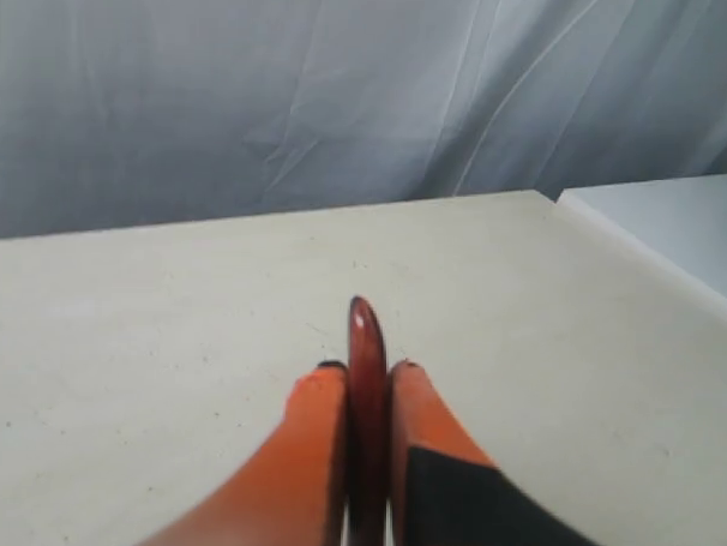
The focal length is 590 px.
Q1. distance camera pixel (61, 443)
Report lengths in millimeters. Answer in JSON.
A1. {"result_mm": 254}

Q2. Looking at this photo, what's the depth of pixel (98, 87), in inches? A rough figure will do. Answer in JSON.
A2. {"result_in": 17}

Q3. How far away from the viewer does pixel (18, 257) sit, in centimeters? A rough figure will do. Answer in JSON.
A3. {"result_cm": 34}

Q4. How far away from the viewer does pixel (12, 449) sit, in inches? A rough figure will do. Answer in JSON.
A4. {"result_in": 10}

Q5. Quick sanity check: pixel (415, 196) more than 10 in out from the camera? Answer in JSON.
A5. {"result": true}

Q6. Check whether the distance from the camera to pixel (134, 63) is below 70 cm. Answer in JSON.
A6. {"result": true}

